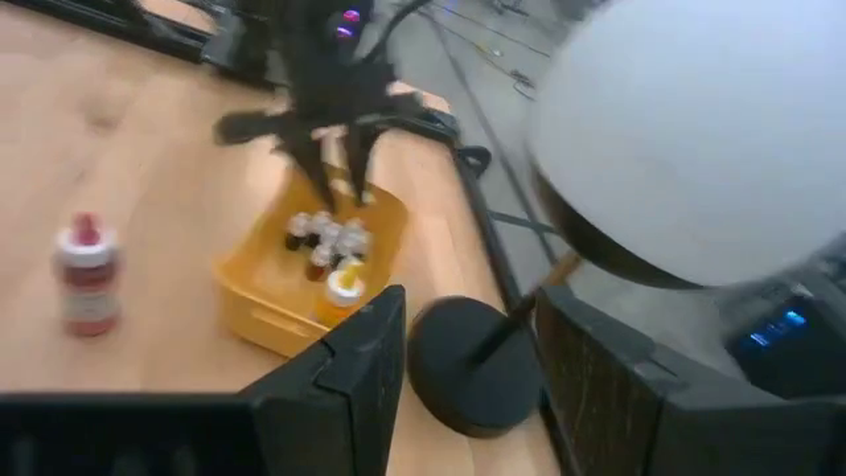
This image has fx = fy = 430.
Input: How far ahead, along the approach direction, is the yellow tray at 283,331 from the gripper fingers? Report lengths in millimetres. No need to be exact. Tell me briefly.
Output: The yellow tray at 283,331 is 198 millimeters ahead.
Input: How far ahead, along the approach direction, is the bottle at 86,255 from the gripper fingers? Report lengths in millimetres. No need to be exact. Tell me briefly.
Output: The bottle at 86,255 is 153 millimeters ahead.
Input: Right or left: which way to slide the gripper toward the bottle at 86,255? Tell me briefly.
Output: Easy: left.
Input: how much to move the arm left or right and up or down so it lines up with the yellow tray at 283,331
Report lengths in millimetres. No need to be exact. Tell me briefly.
Output: Jog 122 millimeters left and 135 millimeters down.
